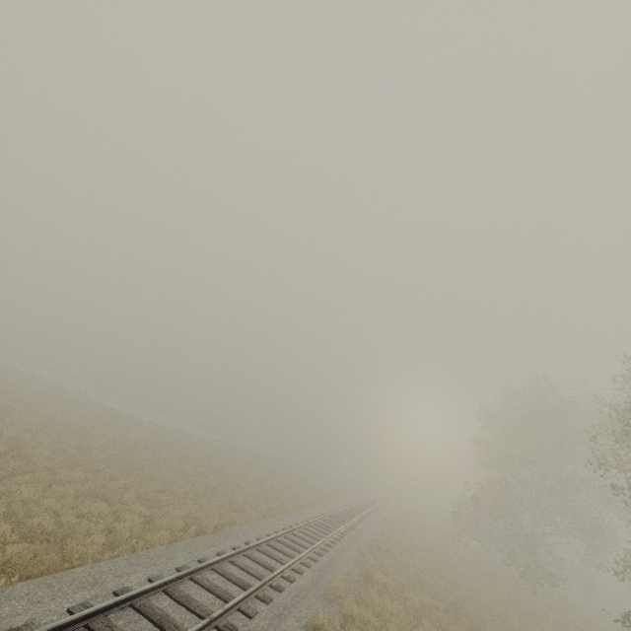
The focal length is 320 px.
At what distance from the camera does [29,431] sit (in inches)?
694

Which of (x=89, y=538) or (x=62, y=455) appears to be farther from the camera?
(x=62, y=455)

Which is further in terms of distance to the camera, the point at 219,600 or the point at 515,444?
the point at 515,444

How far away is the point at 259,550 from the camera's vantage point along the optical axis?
1217 cm

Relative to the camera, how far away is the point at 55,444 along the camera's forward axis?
52.3ft

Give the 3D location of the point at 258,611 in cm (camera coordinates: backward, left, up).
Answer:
(-827, 149, -776)

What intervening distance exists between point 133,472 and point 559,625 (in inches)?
1055

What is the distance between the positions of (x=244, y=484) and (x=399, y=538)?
50.5 ft

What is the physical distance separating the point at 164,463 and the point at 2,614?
18447mm

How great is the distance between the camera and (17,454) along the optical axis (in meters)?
13.4

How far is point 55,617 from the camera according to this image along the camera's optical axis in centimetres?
570

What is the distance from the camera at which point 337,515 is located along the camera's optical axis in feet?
83.0

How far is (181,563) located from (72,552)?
2828 millimetres

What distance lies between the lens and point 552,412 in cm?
2661

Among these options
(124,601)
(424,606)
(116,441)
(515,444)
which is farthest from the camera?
(515,444)

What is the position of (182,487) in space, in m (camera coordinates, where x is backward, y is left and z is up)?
(-18.41, 7.74, -10.04)

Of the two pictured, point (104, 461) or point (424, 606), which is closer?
point (424, 606)

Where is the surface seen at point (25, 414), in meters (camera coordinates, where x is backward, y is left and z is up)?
(-20.98, 19.31, -6.59)

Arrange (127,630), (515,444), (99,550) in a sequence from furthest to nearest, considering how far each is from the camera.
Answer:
(515,444) → (99,550) → (127,630)

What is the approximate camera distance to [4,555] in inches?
293

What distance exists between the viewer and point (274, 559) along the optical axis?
11.9 metres

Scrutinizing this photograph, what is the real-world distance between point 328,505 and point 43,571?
26.9 metres
